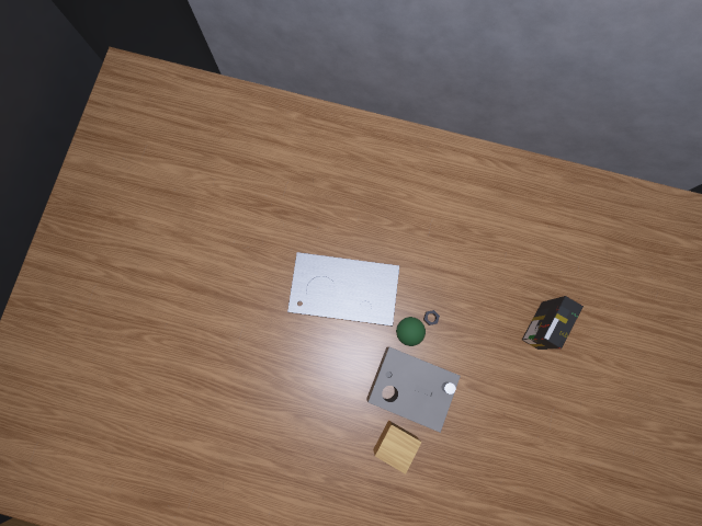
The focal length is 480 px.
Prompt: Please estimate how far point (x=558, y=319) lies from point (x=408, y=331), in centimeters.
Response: ~18.8 cm

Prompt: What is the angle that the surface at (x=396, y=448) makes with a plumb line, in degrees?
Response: ~90 deg

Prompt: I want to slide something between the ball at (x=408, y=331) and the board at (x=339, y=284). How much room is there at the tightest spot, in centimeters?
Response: ~0.7 cm

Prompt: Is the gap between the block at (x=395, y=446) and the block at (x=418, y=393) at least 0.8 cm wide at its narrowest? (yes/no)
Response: yes

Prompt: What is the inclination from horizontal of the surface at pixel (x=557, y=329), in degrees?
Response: ~0 deg

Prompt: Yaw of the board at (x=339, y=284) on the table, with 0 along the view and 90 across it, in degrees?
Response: ~85 deg

